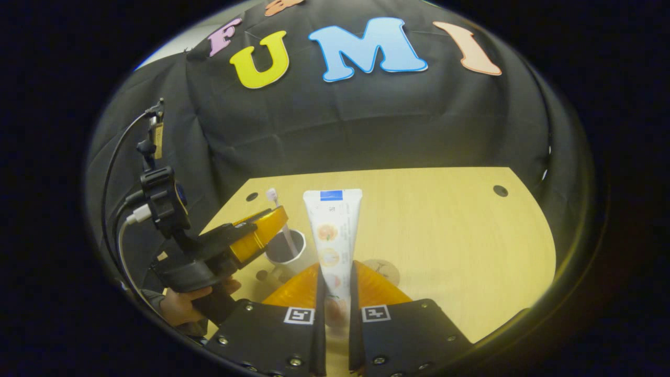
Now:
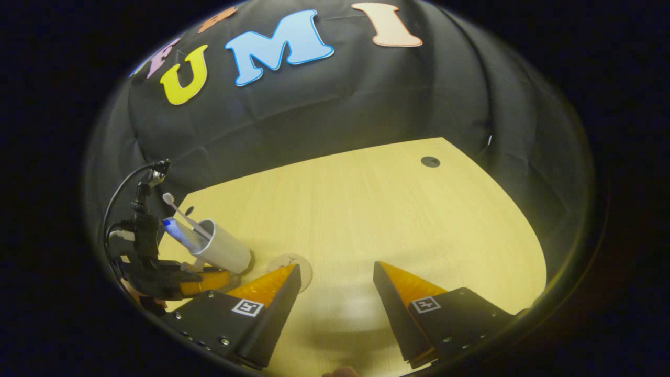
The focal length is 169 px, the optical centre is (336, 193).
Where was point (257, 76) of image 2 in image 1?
[347, 75]
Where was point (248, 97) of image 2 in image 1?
[335, 95]
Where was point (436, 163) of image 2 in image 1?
[505, 193]
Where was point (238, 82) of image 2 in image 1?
[326, 78]
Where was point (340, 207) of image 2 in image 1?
[427, 221]
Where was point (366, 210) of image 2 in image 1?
[449, 228]
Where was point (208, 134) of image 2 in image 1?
[285, 124]
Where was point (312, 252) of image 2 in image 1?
[401, 261]
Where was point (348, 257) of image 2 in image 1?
[432, 269]
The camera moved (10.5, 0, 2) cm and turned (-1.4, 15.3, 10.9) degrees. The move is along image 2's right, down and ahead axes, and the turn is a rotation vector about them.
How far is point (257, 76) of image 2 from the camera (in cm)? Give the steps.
Match in image 1: (347, 75)
Lens distortion: too large to triangulate
Depth by eye ≈ 38.5 cm
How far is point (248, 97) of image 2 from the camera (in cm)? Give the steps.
Match in image 1: (335, 95)
Lens distortion: too large to triangulate
Depth by eye ≈ 43.4 cm
